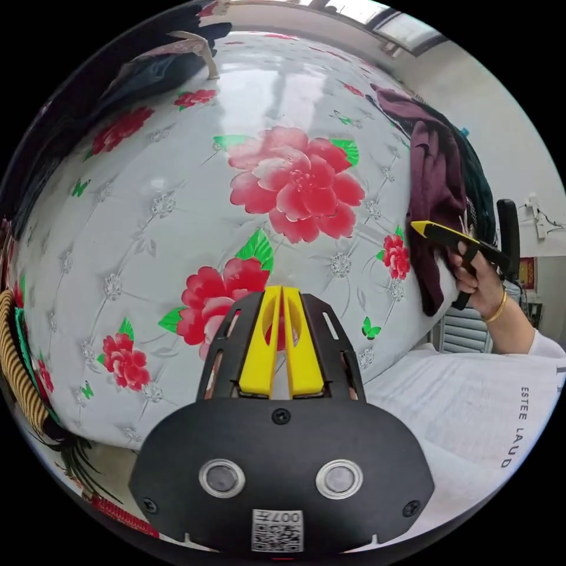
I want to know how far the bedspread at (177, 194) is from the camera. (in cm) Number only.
15.7

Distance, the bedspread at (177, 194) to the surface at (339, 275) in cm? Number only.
23.2

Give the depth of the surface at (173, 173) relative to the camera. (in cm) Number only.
15.4

